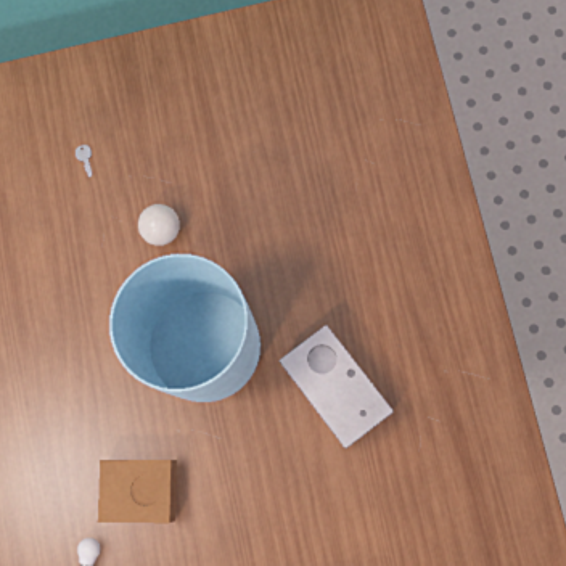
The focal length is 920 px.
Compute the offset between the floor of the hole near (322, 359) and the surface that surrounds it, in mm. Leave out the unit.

16

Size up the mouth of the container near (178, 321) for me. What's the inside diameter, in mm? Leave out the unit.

126

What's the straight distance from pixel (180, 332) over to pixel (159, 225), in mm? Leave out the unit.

121

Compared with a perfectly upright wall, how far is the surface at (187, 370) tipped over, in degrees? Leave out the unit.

90

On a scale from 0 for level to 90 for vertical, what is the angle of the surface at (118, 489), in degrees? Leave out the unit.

0

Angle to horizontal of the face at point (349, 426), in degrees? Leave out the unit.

0

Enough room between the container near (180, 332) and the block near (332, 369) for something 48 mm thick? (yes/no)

no

